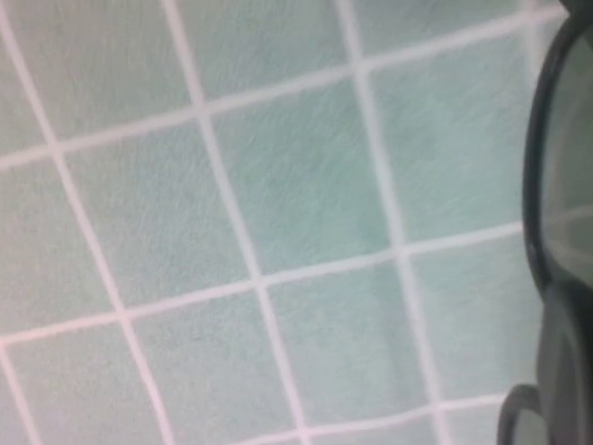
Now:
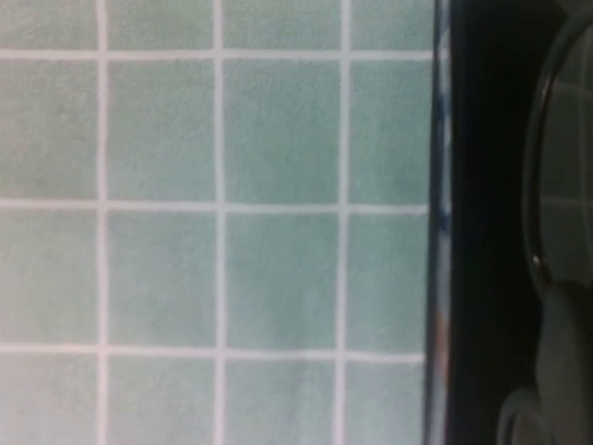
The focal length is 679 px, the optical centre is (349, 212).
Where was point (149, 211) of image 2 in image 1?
out of view
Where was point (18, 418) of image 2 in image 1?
out of view
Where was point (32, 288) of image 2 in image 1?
out of view
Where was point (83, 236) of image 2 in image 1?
out of view
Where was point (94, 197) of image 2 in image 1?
out of view
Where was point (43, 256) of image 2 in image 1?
out of view
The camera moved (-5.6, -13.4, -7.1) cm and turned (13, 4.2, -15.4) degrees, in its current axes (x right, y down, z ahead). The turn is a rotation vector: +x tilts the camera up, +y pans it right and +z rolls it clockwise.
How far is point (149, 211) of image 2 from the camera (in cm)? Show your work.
Same point in image 1: out of view, so can't triangulate
Estimated depth ≈ 24.1 cm
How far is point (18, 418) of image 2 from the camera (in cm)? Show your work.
Same point in image 1: out of view, so can't triangulate
Estimated depth ≈ 24.9 cm
